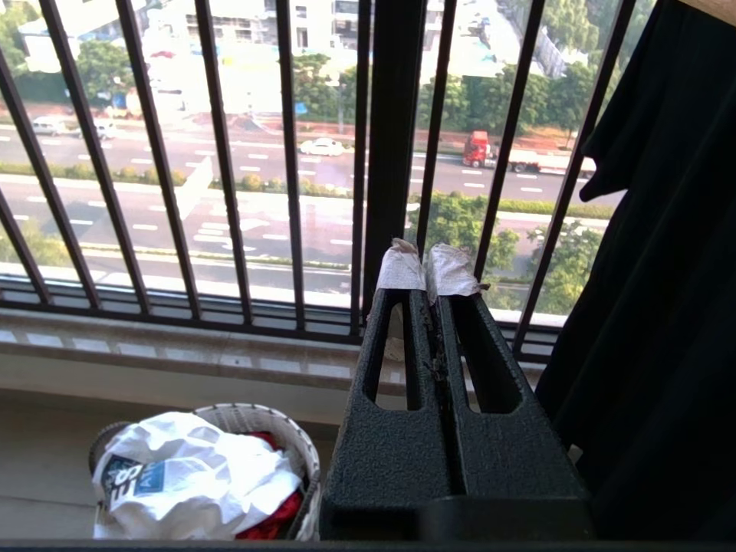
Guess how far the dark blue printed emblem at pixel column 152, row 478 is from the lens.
Its depth is about 81.5 cm.
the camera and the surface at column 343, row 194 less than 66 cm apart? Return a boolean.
False
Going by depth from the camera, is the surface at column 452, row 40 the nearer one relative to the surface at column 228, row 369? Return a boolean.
True
